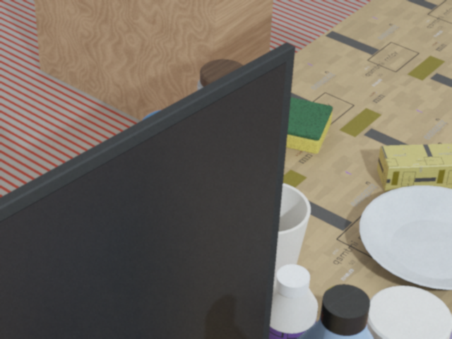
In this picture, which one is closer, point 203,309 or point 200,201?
point 200,201

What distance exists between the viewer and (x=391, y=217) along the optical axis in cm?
118.1

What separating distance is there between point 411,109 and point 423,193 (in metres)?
0.20

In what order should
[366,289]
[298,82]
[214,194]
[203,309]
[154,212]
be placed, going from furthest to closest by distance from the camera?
1. [298,82]
2. [366,289]
3. [203,309]
4. [214,194]
5. [154,212]

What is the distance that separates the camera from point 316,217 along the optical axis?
119.1cm

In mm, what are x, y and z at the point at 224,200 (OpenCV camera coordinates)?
(-1, 22, 714)

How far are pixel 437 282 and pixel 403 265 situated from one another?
1.76 inches

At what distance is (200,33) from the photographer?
7.496 ft

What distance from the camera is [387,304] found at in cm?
90.7

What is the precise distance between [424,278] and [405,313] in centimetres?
21.6

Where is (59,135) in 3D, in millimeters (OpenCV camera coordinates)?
(-401, -83, 2511)

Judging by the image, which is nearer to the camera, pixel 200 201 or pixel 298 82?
pixel 200 201

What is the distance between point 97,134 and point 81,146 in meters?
0.06

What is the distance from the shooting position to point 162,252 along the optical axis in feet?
2.25

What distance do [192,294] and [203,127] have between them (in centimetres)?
14.4

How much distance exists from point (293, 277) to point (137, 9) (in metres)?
1.53

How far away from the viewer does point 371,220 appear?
3.813 ft

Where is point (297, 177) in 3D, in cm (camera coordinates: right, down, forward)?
(8.6, 1.0, 124.9)

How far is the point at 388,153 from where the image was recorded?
123.2cm

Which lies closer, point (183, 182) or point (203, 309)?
point (183, 182)

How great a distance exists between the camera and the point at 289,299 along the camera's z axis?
94.2 cm

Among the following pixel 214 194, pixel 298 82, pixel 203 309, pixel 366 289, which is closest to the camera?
pixel 214 194

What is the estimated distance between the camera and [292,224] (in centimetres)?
107.5
